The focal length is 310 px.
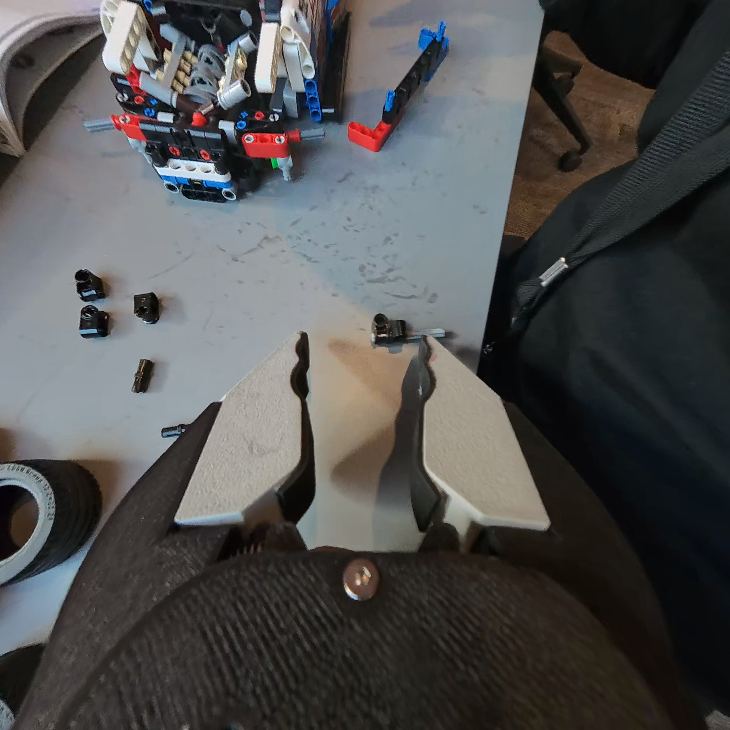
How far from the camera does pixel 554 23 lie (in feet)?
0.855

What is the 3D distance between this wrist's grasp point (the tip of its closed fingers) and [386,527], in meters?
0.090

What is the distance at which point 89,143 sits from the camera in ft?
0.606

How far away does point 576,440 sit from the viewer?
0.156 m

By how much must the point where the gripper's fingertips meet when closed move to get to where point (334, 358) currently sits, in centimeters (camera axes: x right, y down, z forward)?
(-1.6, 1.2, 0.7)

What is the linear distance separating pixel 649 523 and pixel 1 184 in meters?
0.372

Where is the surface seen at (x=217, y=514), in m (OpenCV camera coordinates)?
(-0.030, 0.031, 0.063)

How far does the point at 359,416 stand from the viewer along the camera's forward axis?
5.98 inches

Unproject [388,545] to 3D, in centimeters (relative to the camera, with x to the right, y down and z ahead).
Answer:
(1.0, 8.1, 13.7)

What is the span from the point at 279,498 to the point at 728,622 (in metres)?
0.178

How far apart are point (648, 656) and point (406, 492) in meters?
0.103

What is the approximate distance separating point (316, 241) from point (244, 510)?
154 millimetres

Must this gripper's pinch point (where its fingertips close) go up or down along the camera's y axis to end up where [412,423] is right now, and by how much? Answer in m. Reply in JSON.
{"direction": "down", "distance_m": 0.044}

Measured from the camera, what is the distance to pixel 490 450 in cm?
7.7

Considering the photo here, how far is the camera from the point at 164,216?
0.574 ft

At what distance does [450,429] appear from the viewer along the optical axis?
83mm

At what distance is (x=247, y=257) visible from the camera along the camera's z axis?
0.564 feet

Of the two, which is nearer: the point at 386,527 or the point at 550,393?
the point at 386,527

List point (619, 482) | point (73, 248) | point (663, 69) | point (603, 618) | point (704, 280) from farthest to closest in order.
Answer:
point (663, 69) → point (73, 248) → point (619, 482) → point (704, 280) → point (603, 618)

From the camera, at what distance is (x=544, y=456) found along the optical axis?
7.5 cm

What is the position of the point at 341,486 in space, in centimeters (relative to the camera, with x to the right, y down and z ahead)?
(-1.1, 5.6, 14.2)

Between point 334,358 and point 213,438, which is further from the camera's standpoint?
point 334,358

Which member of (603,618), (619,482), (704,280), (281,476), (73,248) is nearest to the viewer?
(603,618)

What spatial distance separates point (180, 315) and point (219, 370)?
3.7 centimetres

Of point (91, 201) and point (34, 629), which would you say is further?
point (91, 201)

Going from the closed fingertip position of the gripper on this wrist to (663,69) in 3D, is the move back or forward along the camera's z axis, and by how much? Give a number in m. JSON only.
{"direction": "forward", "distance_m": 0.098}

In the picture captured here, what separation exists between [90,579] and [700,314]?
0.190m
